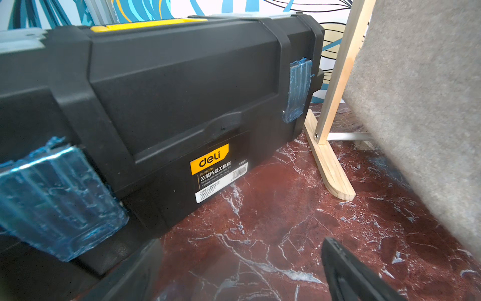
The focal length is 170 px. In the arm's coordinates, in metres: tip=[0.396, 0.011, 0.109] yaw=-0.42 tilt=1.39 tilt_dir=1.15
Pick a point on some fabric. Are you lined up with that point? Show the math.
Fabric: at (413, 92)
Spot straight below the gripper: (240, 299)
Error right in the image: about 0.193 m
Error up in the image: about 0.139 m
Image right, in the arm's axes = (cos(yaw), sin(yaw)) = (cos(-0.42), sin(-0.42)) = (0.913, -0.408)
Image up, in the arm's axes = (-sin(yaw), cos(yaw)) = (0.408, 0.913)
Move = error right * image right + error up * image up = 0.193 * (0.913, -0.408) + 0.139 * (0.408, 0.913) = (0.233, 0.048) m
New position = tip + move = (0.396, 0.011) + (0.233, 0.048) = (0.629, 0.059) m
Length of the move = sqrt(0.233^2 + 0.048^2) = 0.238 m
Lined up (within 0.02 m)? 0.238 >= 0.02, so no
